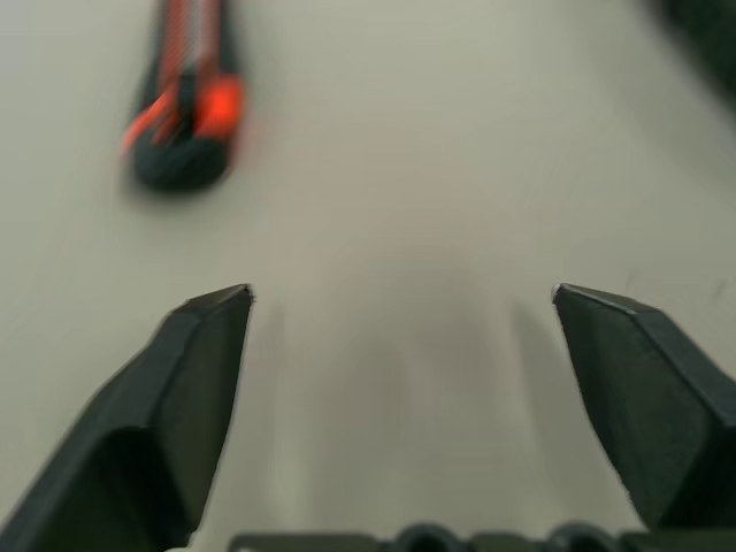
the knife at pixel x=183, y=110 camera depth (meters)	0.159
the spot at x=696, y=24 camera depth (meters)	0.175
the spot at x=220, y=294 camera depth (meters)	0.094
